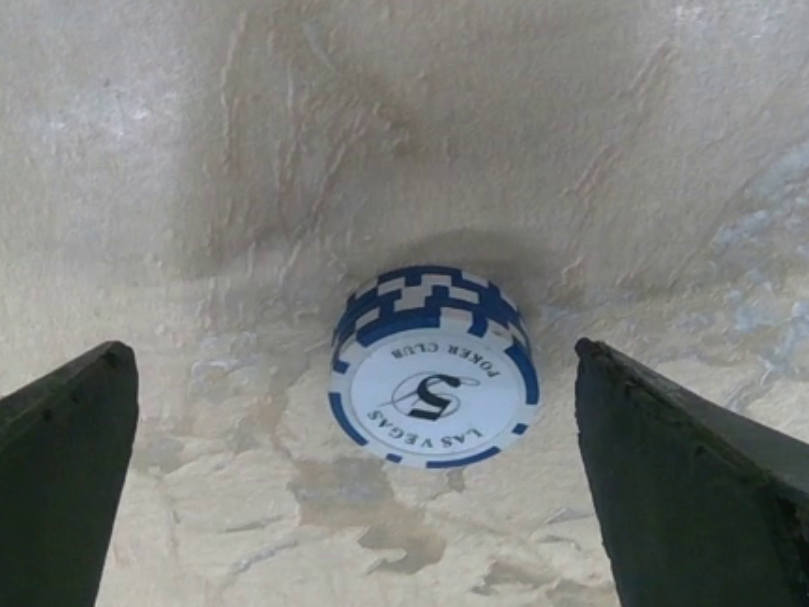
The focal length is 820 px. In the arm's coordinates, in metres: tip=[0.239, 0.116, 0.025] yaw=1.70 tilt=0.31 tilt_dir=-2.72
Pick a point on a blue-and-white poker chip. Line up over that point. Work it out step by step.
Blue-and-white poker chip: pixel (435, 377)
Spot straight below the gripper: (357, 355)
Gap right in the picture ≈ 0.014 m
Gap up in the picture ≈ -0.005 m
Picture right, in the arm's axes = (cos(yaw), sin(yaw)) = (cos(1.70), sin(1.70)) = (-0.129, 0.992)
Picture up, in the arm's axes = (-sin(yaw), cos(yaw)) = (-0.992, -0.129)
Move = gap right * picture right + gap up * picture up = 0.014 * (-0.129, 0.992) + (-0.005) * (-0.992, -0.129) = (0.003, 0.015) m
Target = tip + move = (0.239, 0.116) + (0.003, 0.015) = (0.242, 0.131) m
Distance to move = sqrt(0.003^2 + 0.015^2) = 0.015 m
Lined up before the move (within 0.02 m)? 0.015 < 0.02, so yes
